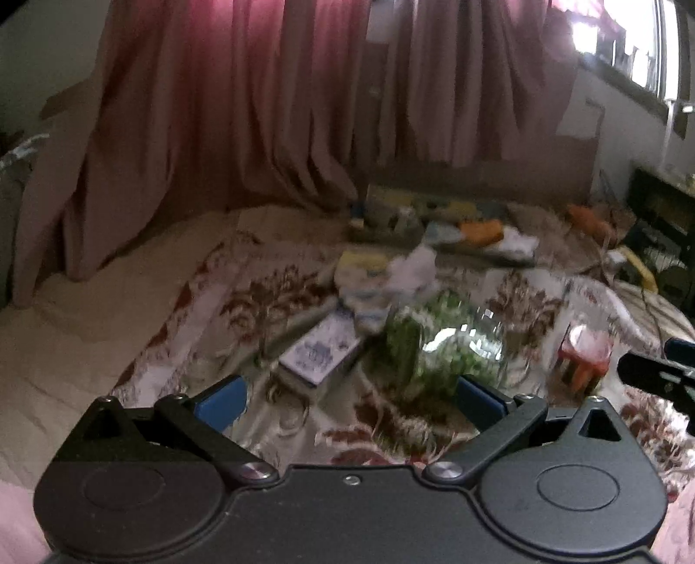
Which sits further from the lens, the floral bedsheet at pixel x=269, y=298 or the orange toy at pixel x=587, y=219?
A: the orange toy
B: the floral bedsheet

A: the orange toy

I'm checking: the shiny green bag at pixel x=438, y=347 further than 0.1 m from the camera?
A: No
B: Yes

B: Yes

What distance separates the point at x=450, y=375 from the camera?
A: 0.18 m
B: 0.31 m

B: 0.31 m

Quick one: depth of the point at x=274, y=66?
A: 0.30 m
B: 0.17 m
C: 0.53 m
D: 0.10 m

C: 0.53 m

